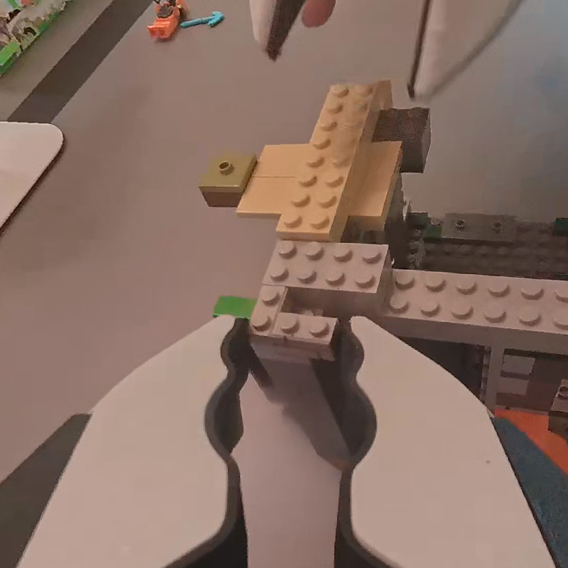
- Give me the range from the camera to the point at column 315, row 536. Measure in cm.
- 19 centimetres
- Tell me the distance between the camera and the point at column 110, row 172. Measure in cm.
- 36 centimetres
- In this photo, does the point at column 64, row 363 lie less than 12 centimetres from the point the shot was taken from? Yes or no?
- no
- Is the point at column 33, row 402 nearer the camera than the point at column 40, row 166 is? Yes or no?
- yes
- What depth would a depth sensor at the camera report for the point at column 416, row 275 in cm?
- 15 centimetres
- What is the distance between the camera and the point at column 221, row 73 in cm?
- 40 centimetres
